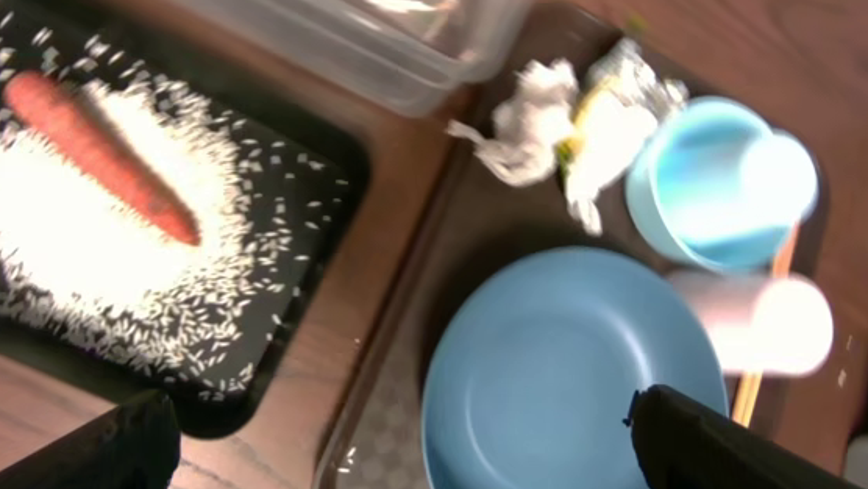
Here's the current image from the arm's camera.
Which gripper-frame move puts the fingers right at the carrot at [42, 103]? Left: 19.4 cm, up: 1.7 cm and forward: 20.4 cm.
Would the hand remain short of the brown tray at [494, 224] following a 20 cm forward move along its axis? Yep.
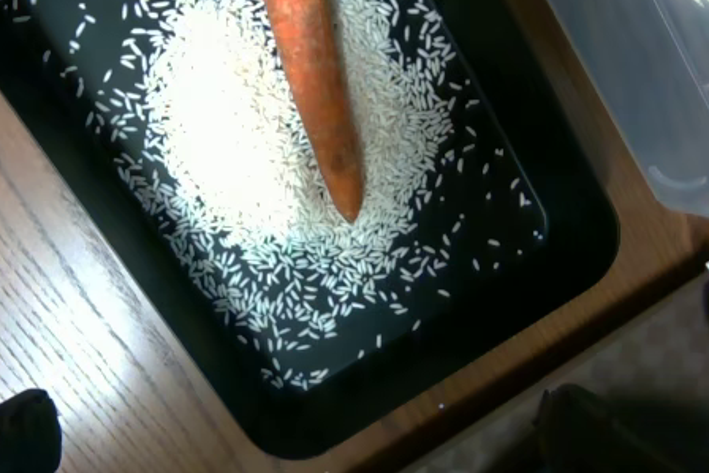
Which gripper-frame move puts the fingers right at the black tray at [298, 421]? Right: 0.1 cm, down: 12.2 cm and forward: 11.5 cm.
